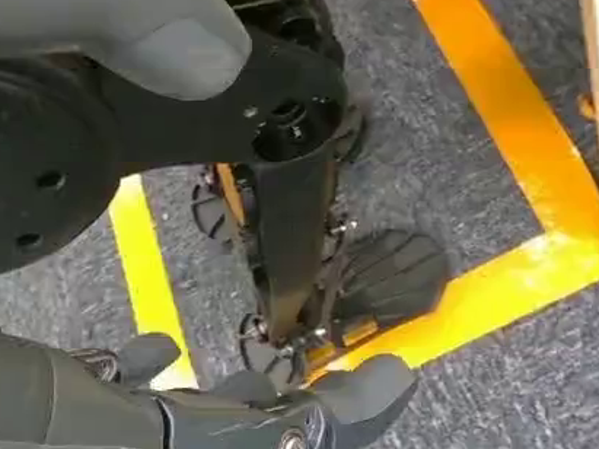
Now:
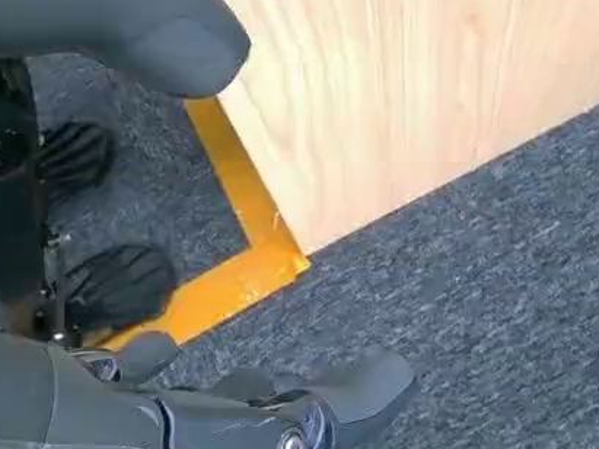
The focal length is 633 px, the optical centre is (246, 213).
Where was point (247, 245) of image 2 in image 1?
[539, 230]
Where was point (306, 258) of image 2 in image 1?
out of view
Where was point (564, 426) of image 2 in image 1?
out of view
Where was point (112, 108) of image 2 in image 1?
[365, 73]
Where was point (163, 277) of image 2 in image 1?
[437, 267]
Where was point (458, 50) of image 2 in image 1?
out of view
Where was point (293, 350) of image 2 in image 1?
out of view
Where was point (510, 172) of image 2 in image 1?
out of view
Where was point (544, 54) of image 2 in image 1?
out of view
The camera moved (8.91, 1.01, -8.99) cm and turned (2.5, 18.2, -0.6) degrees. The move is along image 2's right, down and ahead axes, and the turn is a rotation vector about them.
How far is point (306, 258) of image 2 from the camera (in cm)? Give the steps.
Same point in image 1: out of view, so can't triangulate
Depth ~ 80.2 cm
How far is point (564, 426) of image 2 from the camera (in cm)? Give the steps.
Same point in image 1: out of view, so can't triangulate
Depth ~ 67.7 cm
